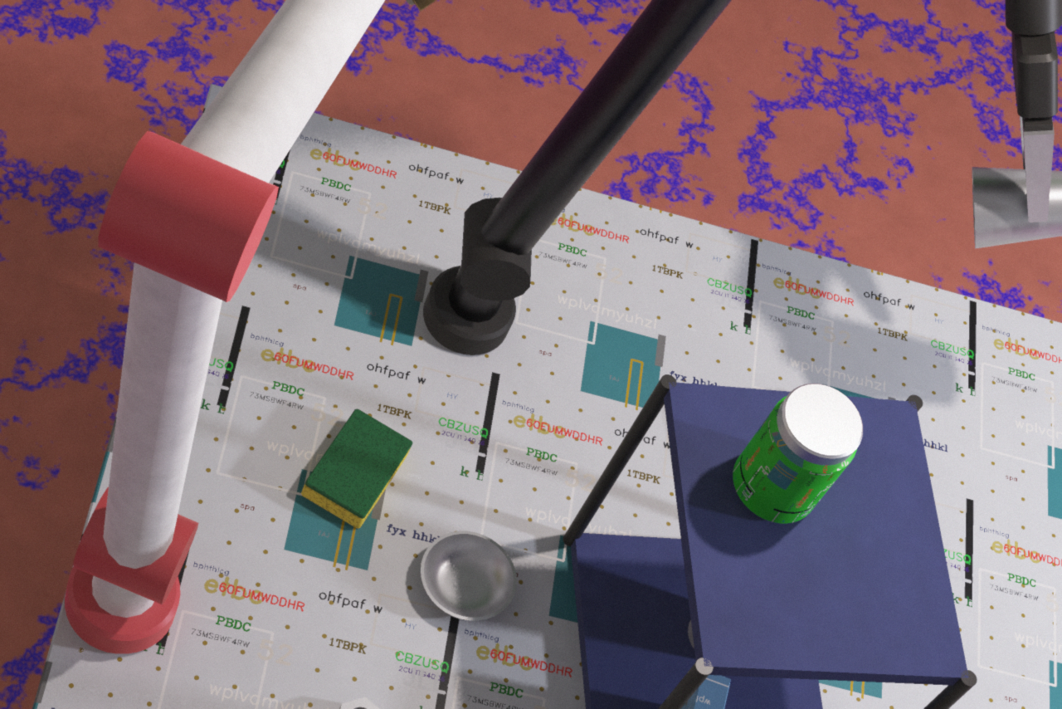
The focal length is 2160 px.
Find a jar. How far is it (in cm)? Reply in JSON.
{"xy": [797, 453], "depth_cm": 166.8}
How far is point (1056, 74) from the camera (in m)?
1.81
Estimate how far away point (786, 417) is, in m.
1.67
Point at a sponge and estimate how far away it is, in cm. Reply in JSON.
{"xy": [357, 468], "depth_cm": 197.9}
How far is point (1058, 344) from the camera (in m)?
2.33
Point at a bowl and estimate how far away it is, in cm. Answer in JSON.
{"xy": [468, 575], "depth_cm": 197.7}
